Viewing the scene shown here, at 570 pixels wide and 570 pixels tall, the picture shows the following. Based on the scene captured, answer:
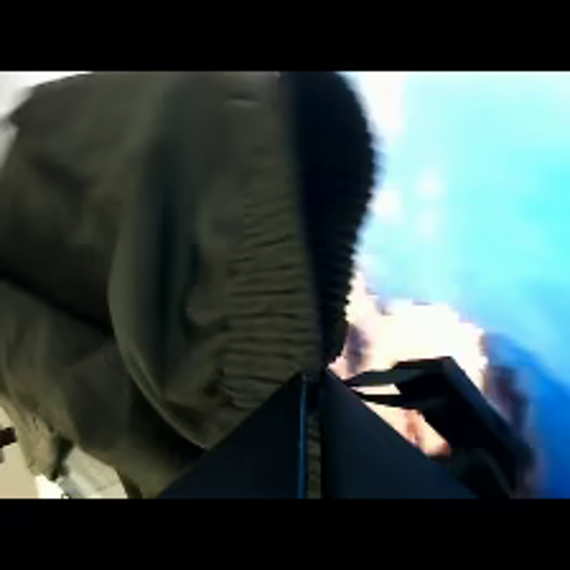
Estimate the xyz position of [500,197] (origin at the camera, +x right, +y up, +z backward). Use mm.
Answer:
(92, 44, -215)

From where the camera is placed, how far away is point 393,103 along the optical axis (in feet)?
0.78

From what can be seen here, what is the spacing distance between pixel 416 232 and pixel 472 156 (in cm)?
3.9

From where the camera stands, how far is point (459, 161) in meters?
0.22

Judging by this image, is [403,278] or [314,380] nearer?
[314,380]

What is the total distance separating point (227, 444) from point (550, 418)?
0.16 meters

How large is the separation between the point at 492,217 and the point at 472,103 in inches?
1.66

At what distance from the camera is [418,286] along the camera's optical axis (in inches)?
9.90

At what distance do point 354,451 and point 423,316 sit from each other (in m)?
0.15

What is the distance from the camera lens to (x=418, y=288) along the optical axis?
25.2 centimetres

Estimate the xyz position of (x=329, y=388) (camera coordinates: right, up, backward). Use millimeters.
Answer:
(21, -19, -150)

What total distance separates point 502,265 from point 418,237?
0.04 m

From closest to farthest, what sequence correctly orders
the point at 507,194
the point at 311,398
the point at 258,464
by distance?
the point at 258,464 < the point at 311,398 < the point at 507,194

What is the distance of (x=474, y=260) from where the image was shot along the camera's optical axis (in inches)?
9.01

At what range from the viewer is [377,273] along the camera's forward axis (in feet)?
0.87

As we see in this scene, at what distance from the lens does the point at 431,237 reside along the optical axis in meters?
0.24

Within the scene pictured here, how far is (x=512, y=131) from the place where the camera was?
204 millimetres

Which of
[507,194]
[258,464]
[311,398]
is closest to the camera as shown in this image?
[258,464]

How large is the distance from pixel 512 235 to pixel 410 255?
0.147ft

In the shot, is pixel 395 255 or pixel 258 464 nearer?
pixel 258 464

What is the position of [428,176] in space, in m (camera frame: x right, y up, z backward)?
(0.072, 0.056, -0.234)

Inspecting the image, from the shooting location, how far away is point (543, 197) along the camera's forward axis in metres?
0.20

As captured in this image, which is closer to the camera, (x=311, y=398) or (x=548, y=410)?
(x=311, y=398)
